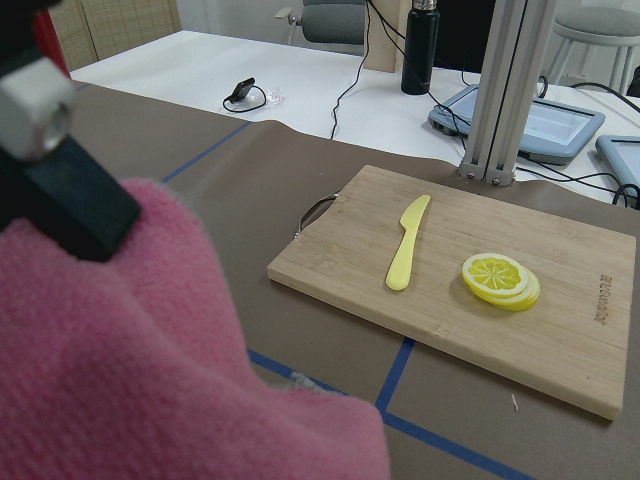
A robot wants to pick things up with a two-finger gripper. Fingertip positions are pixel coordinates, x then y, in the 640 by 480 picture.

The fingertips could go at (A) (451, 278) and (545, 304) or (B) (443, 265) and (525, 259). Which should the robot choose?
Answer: A

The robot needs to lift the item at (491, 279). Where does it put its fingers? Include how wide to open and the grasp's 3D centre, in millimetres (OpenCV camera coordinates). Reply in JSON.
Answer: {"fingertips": [[451, 273], [548, 303]], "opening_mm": 90, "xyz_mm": [168, 47, 441]}

